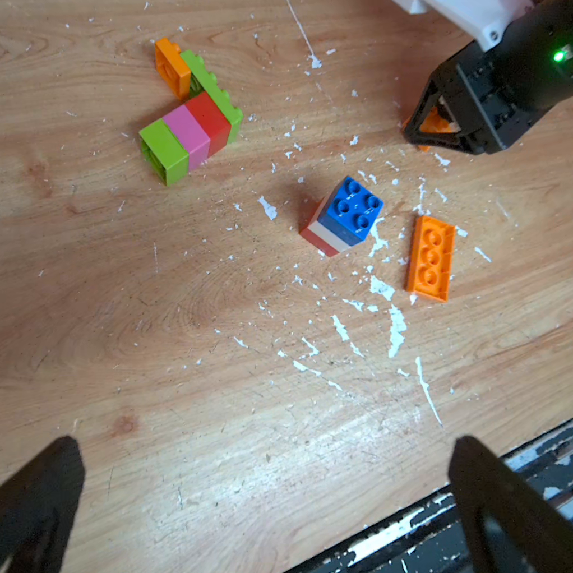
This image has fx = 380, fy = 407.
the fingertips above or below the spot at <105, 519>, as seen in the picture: above
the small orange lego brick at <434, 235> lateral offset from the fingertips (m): 0.15 right
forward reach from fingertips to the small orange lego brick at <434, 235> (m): 0.23
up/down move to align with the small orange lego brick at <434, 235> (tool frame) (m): 0.05 down
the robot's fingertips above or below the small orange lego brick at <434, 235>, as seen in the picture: below
